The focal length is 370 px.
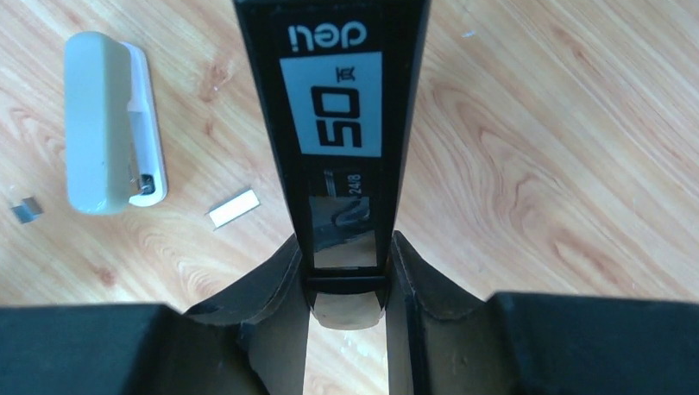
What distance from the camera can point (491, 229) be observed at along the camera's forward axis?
0.237m

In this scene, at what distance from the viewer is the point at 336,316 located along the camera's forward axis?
138mm

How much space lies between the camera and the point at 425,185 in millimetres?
236

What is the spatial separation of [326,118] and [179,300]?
0.840 ft

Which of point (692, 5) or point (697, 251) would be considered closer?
point (692, 5)

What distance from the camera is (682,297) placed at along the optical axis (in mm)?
232

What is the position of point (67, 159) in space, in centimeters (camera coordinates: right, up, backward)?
(-15.8, 2.2, -20.4)

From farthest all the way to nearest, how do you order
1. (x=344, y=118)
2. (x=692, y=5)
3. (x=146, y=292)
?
(x=146, y=292) → (x=692, y=5) → (x=344, y=118)

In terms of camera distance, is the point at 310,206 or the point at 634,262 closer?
the point at 310,206

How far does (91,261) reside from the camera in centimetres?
27.4

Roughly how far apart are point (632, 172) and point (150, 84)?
1.012 ft

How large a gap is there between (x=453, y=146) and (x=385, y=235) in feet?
0.477

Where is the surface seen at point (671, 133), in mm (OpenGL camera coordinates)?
(188, 37, -214)

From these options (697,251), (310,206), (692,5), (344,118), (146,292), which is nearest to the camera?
(344,118)

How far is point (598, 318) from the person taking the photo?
0.033 meters

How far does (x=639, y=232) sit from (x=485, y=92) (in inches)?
5.07

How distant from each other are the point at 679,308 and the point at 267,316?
2.21 inches

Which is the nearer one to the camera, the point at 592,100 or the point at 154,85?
the point at 592,100

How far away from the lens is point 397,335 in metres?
0.088

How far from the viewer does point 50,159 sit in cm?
26.2

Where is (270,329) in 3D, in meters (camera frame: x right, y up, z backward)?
(-0.014, -0.024, -0.068)

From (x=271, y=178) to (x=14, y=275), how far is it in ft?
0.739

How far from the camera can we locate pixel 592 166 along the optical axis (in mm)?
222
